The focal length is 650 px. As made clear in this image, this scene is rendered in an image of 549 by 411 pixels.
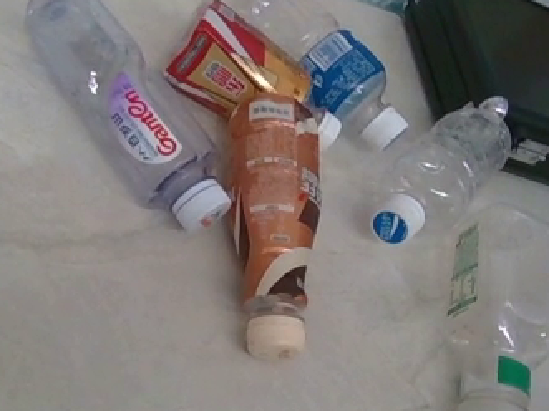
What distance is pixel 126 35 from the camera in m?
0.407

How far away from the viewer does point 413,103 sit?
62.5 cm

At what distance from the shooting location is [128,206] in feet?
1.294

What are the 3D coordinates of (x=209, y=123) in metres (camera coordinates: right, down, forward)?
(-0.048, -0.059, 0.471)

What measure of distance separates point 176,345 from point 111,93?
5.94 inches

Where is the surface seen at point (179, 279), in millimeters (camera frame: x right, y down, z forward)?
(-57, 44, 383)

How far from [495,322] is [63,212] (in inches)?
10.86

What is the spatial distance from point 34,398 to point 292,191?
186mm

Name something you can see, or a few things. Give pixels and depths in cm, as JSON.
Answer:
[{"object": "mid-table bottles", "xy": [271, 209], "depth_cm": 38.4}]

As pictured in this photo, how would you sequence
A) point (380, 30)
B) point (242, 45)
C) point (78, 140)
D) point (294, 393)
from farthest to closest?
point (380, 30) → point (242, 45) → point (78, 140) → point (294, 393)

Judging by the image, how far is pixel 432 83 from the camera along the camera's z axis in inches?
24.89

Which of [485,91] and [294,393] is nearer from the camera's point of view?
[294,393]

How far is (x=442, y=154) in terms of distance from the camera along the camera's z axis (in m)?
0.489

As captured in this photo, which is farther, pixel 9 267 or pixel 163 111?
pixel 163 111

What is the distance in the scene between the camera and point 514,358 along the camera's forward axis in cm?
42.2

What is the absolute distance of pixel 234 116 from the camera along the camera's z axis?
42.9 cm

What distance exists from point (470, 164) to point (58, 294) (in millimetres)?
311

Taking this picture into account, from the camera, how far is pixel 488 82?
56.9 centimetres
